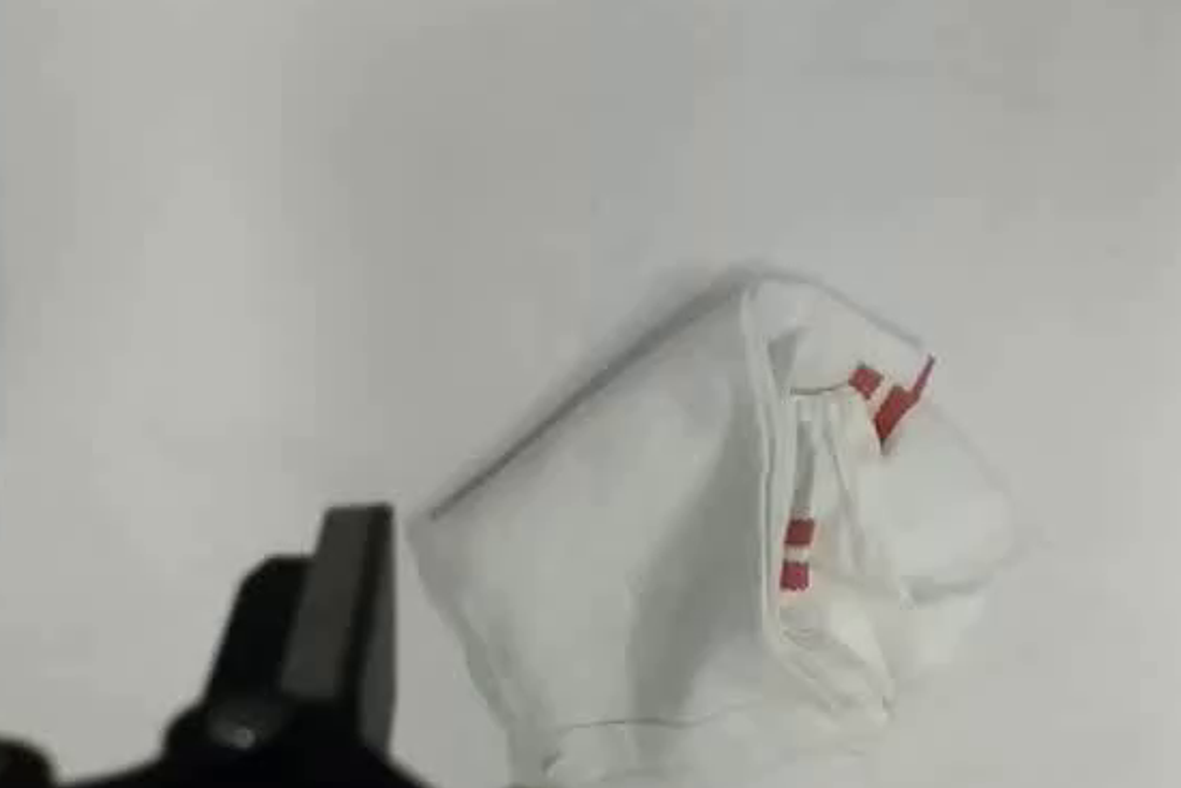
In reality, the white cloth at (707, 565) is 21 cm wide.
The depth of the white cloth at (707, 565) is 60 cm.
